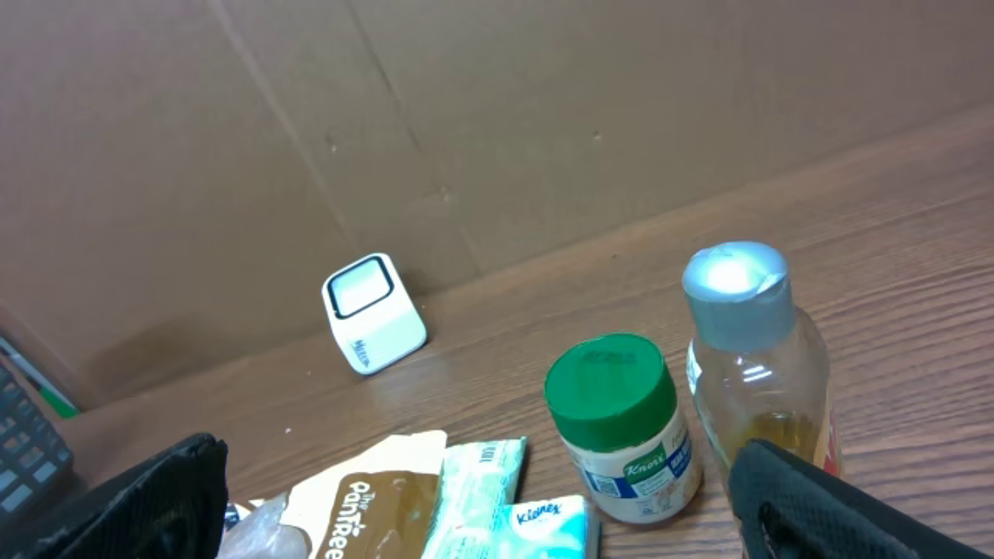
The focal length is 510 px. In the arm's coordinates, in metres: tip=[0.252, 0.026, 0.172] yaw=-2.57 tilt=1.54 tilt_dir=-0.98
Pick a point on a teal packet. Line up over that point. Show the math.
Teal packet: at (482, 468)
Going straight down, the gripper lands: below the picture
Gap right in the picture ≈ -0.079 m
Gap up in the picture ≈ 0.164 m
Picture right, in the arm's axes = (cos(yaw), sin(yaw)) = (cos(-2.57), sin(-2.57)) = (-0.841, -0.541)
Picture up, in the arm's axes = (-sin(yaw), cos(yaw)) = (0.541, -0.841)
Move = gap right × picture right + gap up × picture up = -0.079 × (-0.841, -0.541) + 0.164 × (0.541, -0.841) = (0.155, -0.095) m
Target = tip + move = (0.252, 0.026) + (0.155, -0.095) = (0.407, -0.069) m
Distance to move = √(0.155² + (-0.095)²) = 0.182 m
Lined up before the move (within 0.02 m)? 0.182 ≥ 0.02, so no
